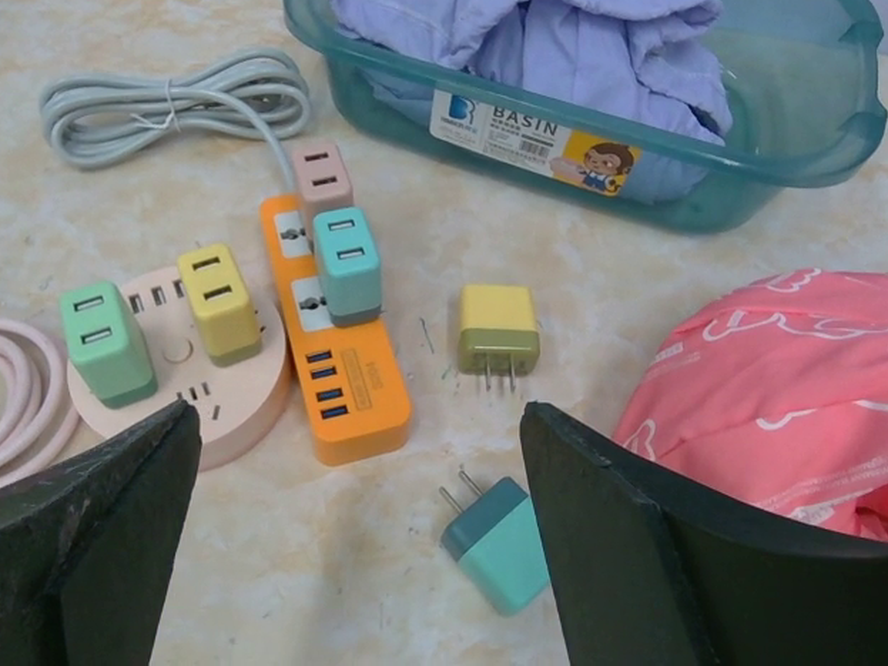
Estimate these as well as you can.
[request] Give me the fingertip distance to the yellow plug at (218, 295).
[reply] I estimate 145 millimetres.
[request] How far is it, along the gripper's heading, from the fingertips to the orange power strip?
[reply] Around 98 millimetres forward.
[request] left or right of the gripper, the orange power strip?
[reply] Left, as far as I can tell.
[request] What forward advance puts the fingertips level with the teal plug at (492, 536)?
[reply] Looks like 22 millimetres.
